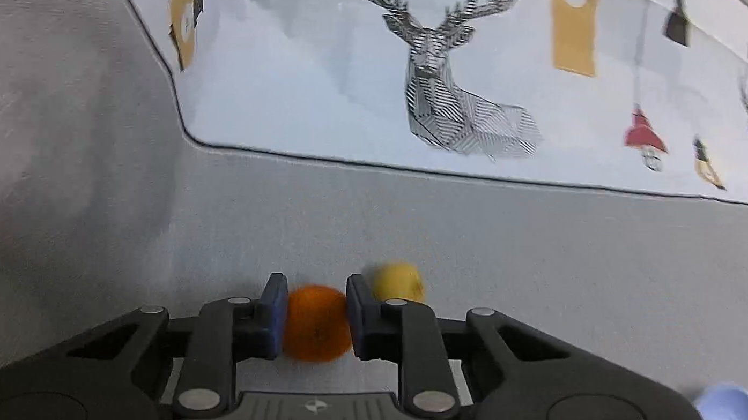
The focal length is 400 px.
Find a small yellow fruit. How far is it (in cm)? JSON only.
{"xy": [398, 279], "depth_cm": 19.0}
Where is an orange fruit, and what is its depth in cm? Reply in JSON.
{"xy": [317, 333], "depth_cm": 14.9}
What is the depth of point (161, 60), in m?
0.190
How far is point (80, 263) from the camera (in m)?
0.132
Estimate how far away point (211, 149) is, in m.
0.250
